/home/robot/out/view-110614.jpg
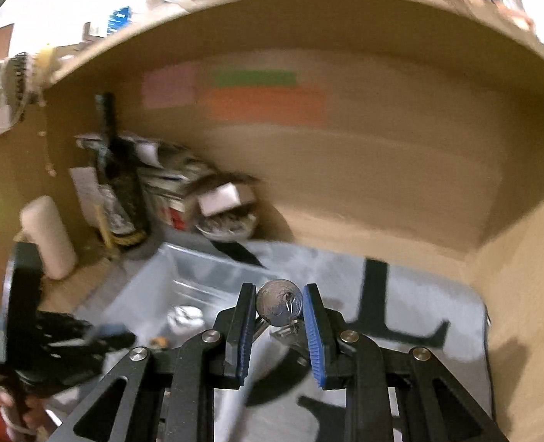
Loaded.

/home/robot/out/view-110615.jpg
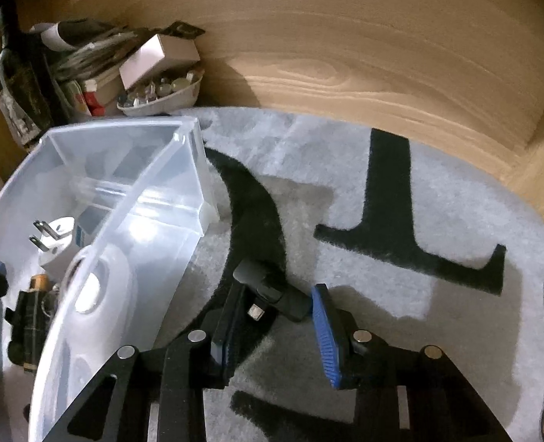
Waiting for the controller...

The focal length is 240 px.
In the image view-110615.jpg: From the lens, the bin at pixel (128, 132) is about 10.8 cm away.
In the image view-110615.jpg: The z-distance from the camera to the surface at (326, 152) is 19.3 cm.
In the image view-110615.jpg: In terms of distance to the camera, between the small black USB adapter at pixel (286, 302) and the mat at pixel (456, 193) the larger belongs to the mat.
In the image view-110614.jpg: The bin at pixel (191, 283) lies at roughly 30.3 cm from the camera.
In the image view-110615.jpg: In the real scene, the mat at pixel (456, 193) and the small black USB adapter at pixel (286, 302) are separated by 17.5 cm, point to point.
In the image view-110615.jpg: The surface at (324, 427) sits 8.1 cm from the camera.
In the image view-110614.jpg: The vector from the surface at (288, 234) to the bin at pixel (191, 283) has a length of 21.0 cm.
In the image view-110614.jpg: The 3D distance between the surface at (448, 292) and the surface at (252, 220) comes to 34.1 cm.
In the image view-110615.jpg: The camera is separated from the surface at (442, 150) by 22.6 cm.
